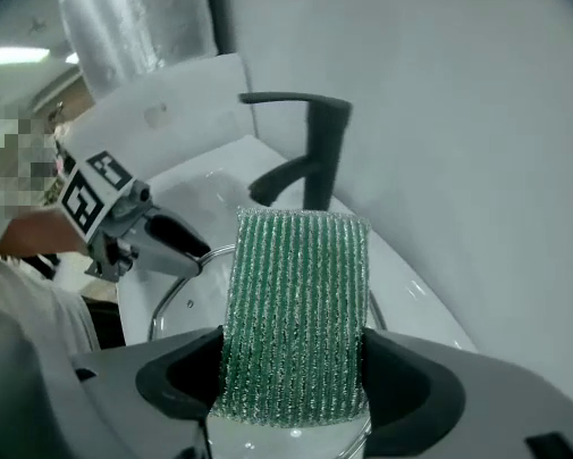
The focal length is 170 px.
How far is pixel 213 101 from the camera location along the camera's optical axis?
391mm

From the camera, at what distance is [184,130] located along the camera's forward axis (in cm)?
39.4

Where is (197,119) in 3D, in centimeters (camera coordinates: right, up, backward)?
(-23.8, 29.9, -39.8)

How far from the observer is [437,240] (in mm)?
181

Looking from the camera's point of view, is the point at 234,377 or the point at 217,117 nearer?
the point at 234,377

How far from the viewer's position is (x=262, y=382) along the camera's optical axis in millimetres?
59

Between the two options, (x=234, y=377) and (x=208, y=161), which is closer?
(x=234, y=377)

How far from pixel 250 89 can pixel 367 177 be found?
0.421 m

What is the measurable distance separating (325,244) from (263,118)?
18.58 inches

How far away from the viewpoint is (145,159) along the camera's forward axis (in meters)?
0.375

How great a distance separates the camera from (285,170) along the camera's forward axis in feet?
0.531

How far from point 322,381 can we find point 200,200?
0.392 meters

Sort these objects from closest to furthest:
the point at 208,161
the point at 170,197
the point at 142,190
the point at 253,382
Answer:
the point at 253,382 < the point at 142,190 < the point at 170,197 < the point at 208,161

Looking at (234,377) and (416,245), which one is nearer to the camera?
(234,377)

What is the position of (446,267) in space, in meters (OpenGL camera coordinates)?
(0.218, -0.047, -0.177)

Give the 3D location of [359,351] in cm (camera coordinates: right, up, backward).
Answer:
(3.4, -5.6, -6.4)

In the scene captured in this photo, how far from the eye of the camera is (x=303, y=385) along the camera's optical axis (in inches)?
2.25

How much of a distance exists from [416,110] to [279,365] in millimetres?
264

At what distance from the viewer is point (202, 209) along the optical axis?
35.1cm

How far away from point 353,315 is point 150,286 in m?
0.310

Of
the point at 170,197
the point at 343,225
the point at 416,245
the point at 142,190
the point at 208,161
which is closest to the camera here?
the point at 343,225

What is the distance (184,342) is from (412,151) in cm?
27.0

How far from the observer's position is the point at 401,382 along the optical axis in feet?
0.127
